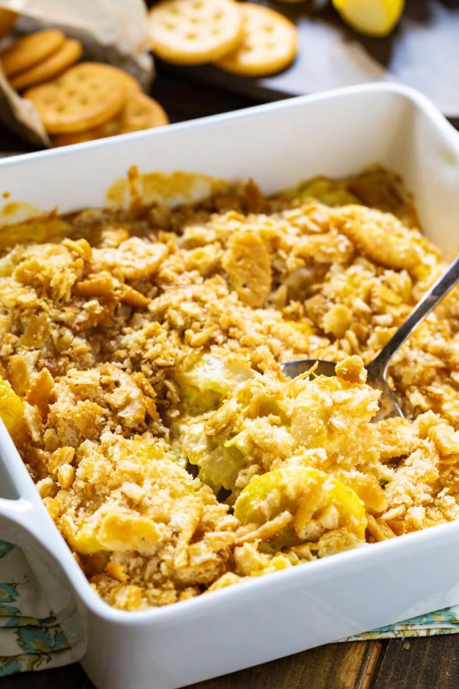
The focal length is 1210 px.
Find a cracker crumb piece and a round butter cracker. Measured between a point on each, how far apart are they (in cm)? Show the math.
Cracker crumb piece: pixel (248, 267), depth ≈ 39.5 cm
Round butter cracker: pixel (122, 121), depth ≈ 49.8 cm
Gap across the image ≈ 8.3 cm
Depth gap = 49.8 - 39.5 = 10.3 cm
Distance = √(gap across the image² + depth gap²) = √(8.3² + 10.3²) = 13.2 cm
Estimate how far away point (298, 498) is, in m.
0.33
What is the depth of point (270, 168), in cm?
42.9
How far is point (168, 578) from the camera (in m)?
0.32
